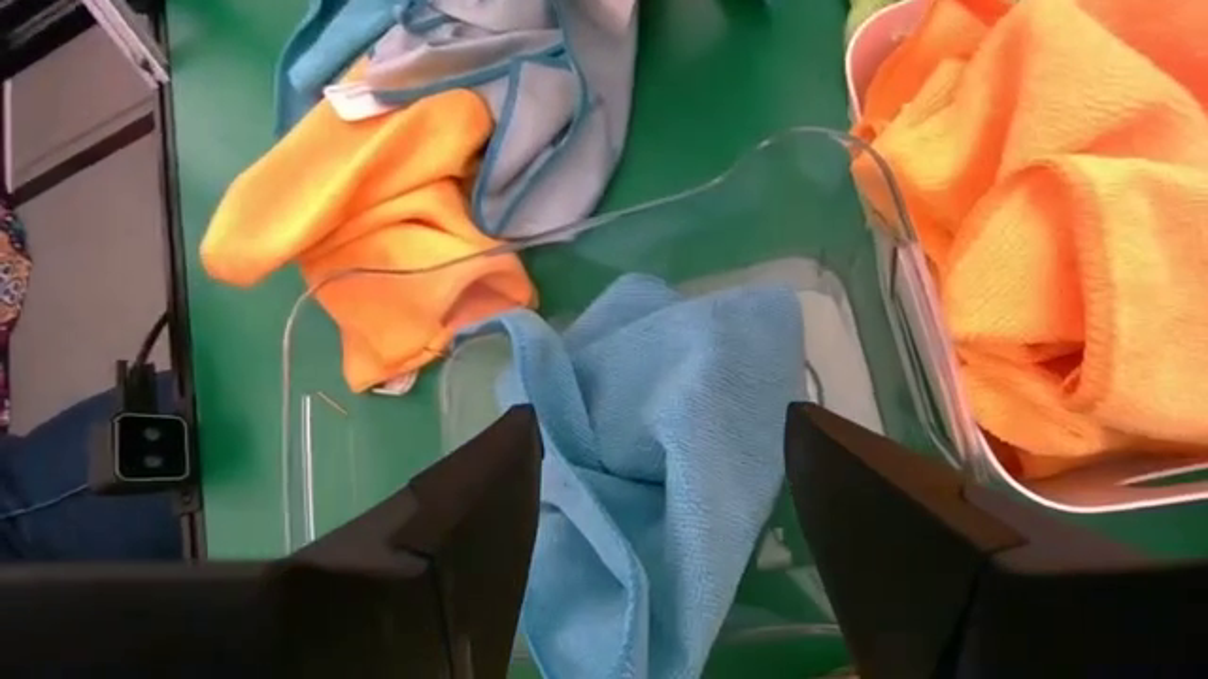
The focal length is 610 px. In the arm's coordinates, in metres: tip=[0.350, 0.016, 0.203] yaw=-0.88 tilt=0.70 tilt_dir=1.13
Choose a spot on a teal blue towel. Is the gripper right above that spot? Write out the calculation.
Teal blue towel: pixel (650, 434)
Spot straight below the gripper: (752, 474)
Gap right in the picture ≈ -0.034 m
Gap up in the picture ≈ 0.014 m
Picture right, in the arm's axes = (cos(yaw), sin(yaw)) = (cos(-0.88), sin(-0.88)) = (0.637, -0.771)
Picture up, in the arm's axes = (-sin(yaw), cos(yaw)) = (0.771, 0.637)
Move = gap right × picture right + gap up × picture up = -0.034 × (0.637, -0.771) + 0.014 × (0.771, 0.637) = (-0.011, 0.035) m
Goal = tip + move = (0.350, 0.016) + (-0.011, 0.035) = (0.339, 0.051) m
Length of the move = √((-0.011)² + 0.035²) = 0.037 m
Lined up (within 0.02 m)? 0.037 ≥ 0.02, so no
